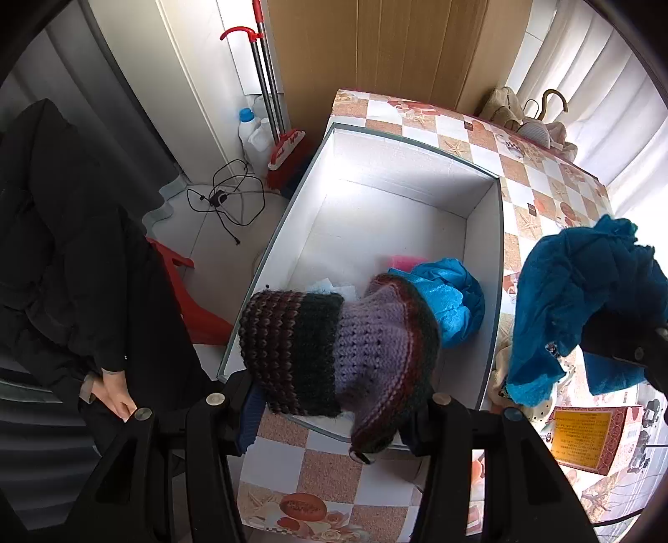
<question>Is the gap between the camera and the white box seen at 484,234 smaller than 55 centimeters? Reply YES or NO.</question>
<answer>YES</answer>
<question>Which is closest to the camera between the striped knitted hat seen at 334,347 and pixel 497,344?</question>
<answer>The striped knitted hat seen at 334,347</answer>
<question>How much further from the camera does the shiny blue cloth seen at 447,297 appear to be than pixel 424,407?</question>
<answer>11.8 centimeters</answer>
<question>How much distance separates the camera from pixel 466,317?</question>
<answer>20.0 centimeters</answer>
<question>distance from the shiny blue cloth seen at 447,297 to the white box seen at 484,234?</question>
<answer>11.7 centimeters</answer>
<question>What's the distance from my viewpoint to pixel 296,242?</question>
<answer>27.0 centimeters</answer>
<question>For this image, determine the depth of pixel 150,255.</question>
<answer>47.1 centimeters</answer>
